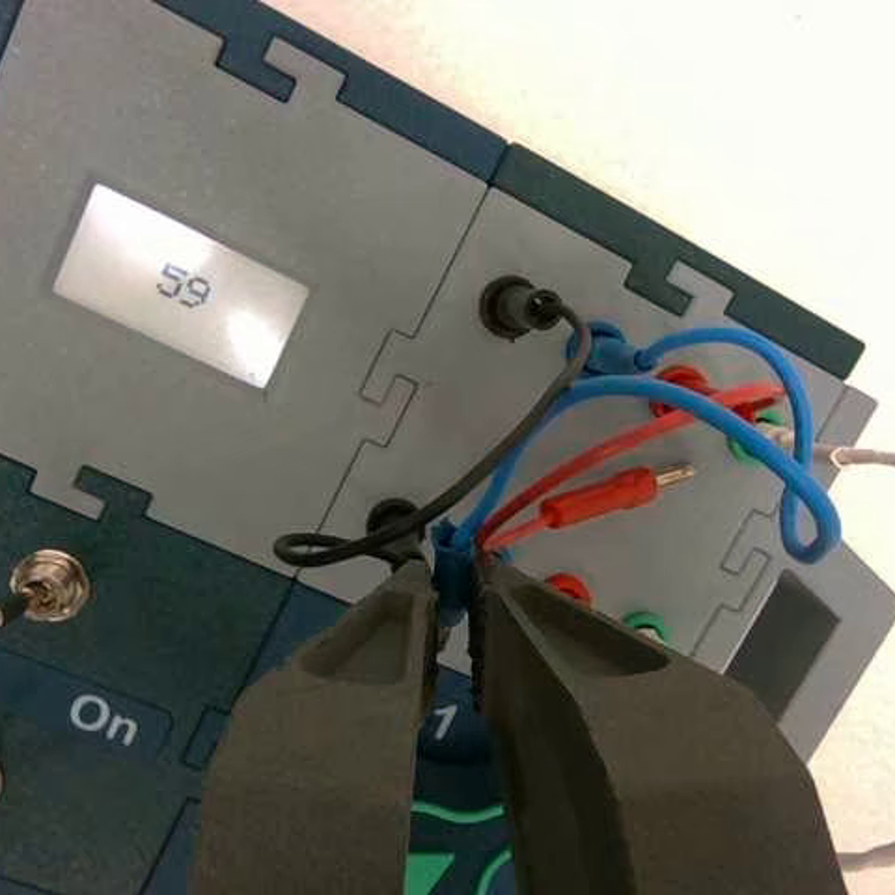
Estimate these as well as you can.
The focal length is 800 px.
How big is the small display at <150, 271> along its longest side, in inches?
2.0 inches
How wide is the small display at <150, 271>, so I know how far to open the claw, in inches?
1.0 inches
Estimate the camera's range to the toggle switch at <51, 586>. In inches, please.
6.9 inches
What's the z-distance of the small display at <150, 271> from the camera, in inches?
6.7 inches
